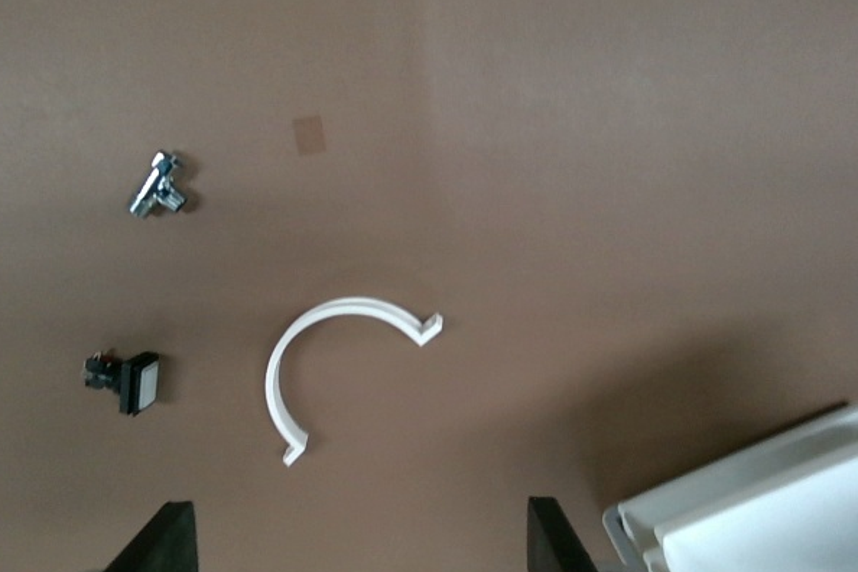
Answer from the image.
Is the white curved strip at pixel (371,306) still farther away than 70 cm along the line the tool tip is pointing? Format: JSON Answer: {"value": false}
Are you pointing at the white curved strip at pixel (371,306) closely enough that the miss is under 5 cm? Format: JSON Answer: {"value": true}
